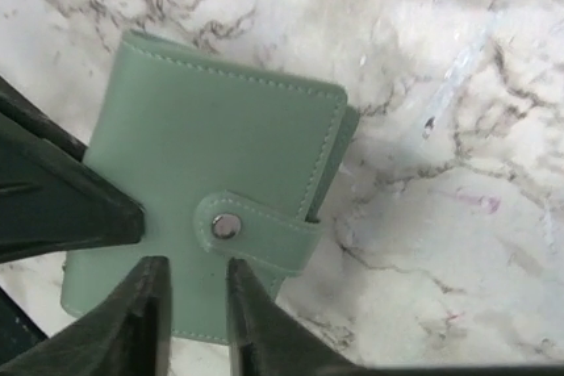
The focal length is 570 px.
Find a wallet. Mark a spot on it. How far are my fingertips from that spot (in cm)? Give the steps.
Where the fingertips would meet: at (197, 270), depth ≈ 14.9 cm
Wallet: at (220, 138), depth ≈ 17.8 cm
Ahead = object depth - fingertip depth = 17.8 - 14.9 = 2.9 cm
Right of the fingertips ≈ 0.6 cm
Down from the fingertips ≈ -3.7 cm
Total distance = √(ahead² + right² + down²) = √(2.9² + 0.6² + (-3.7)²) = 4.7 cm
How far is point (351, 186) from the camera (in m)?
0.244
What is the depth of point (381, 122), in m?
0.237
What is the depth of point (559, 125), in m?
0.204
